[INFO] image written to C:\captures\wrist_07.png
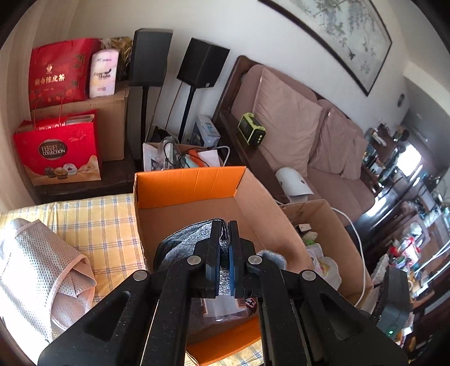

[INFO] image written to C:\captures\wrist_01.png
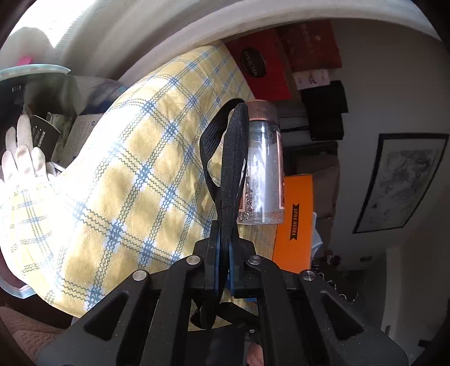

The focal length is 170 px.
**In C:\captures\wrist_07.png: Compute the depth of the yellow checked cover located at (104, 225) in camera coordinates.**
26.4cm

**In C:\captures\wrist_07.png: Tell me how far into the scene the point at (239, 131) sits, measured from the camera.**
77.9cm

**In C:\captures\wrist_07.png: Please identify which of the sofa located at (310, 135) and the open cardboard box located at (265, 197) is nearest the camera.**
the open cardboard box

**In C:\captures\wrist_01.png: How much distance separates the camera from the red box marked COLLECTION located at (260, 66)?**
45.9cm

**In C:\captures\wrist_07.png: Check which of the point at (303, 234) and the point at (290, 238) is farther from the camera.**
the point at (303, 234)

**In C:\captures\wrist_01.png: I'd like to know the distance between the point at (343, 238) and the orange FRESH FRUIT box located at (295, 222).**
250.3cm

